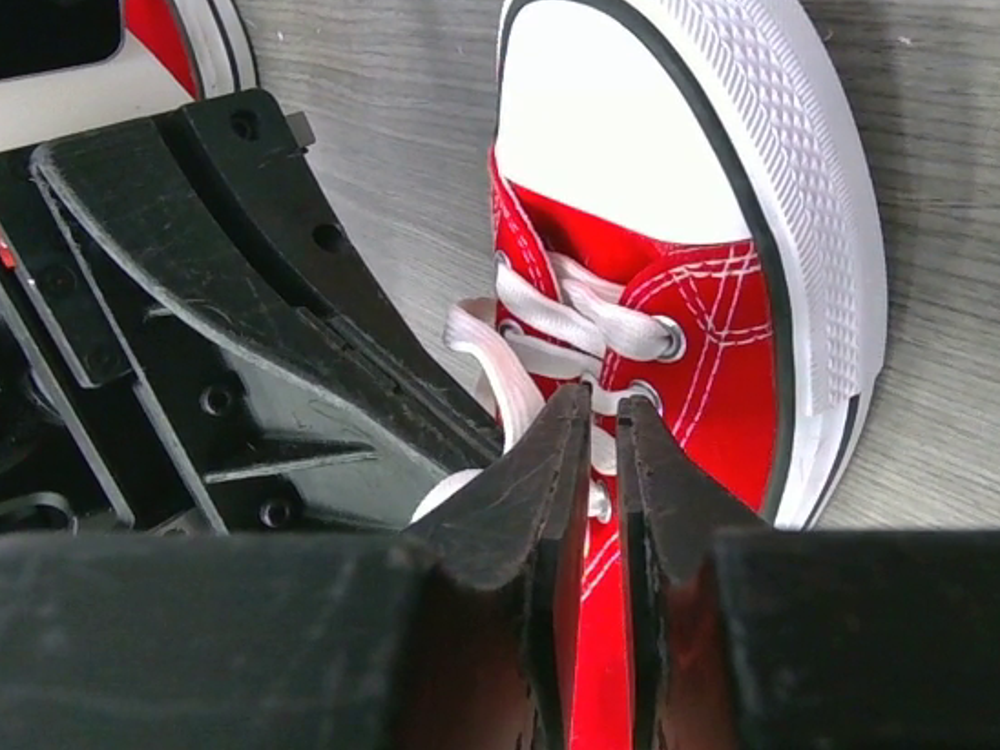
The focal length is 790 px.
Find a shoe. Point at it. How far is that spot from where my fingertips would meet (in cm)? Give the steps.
Where the fingertips would meet: at (599, 407), depth: about 14.9 cm
Shoe: at (688, 278), depth: about 14.2 cm
Forward = object depth - fingertip depth = 14.2 - 14.9 = -0.7 cm
Right of the fingertips: about 1.6 cm
Down from the fingertips: about -2.4 cm
Total distance = sqrt(forward^2 + right^2 + down^2) = sqrt((-0.7)^2 + 1.6^2 + (-2.4)^2) = 3.0 cm
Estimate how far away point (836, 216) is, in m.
0.136
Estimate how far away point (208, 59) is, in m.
0.332
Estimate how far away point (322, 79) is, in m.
0.307
